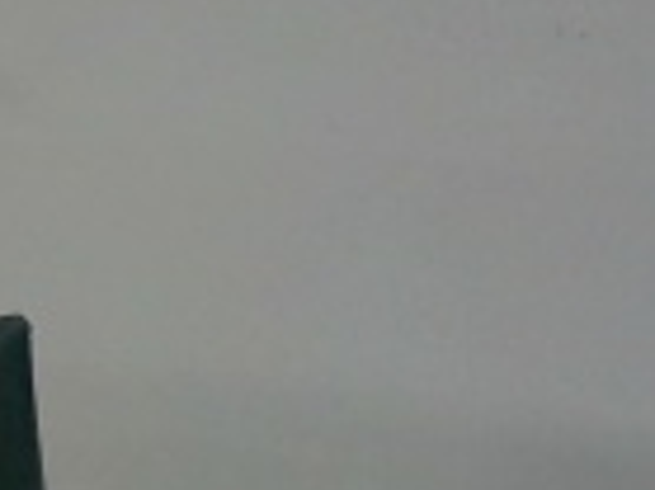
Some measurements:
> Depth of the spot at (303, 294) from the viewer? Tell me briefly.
Relative to the camera, the spot at (303, 294) sits at a depth of 20.7 cm.
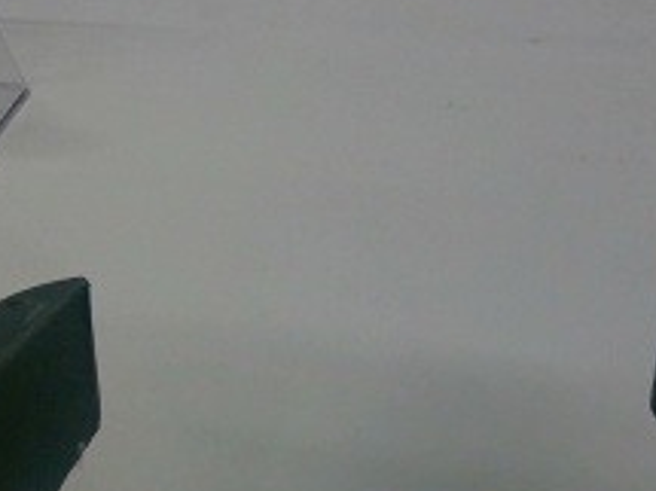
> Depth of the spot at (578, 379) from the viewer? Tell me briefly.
Relative to the camera, the spot at (578, 379) sits at a depth of 17.8 cm.
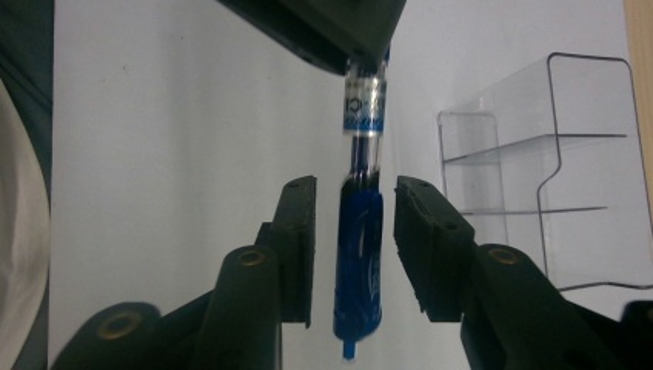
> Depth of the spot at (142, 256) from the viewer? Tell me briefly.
Relative to the camera, the spot at (142, 256) sits at a depth of 20.6 cm.
